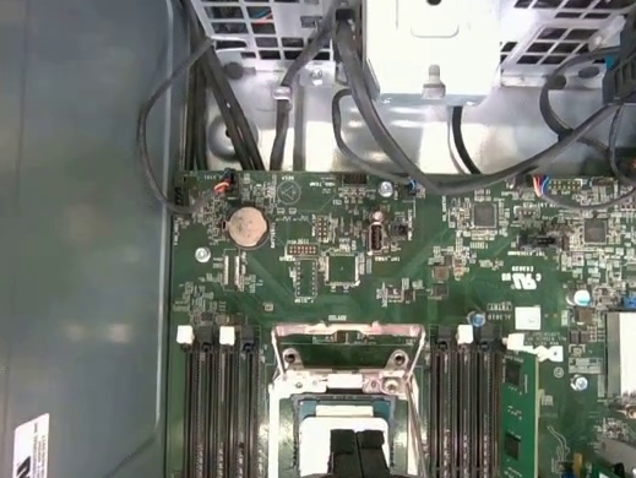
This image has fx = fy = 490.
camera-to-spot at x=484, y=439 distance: 23.8 centimetres
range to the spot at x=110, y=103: 18.9 centimetres
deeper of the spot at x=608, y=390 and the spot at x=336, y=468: The spot at x=608, y=390
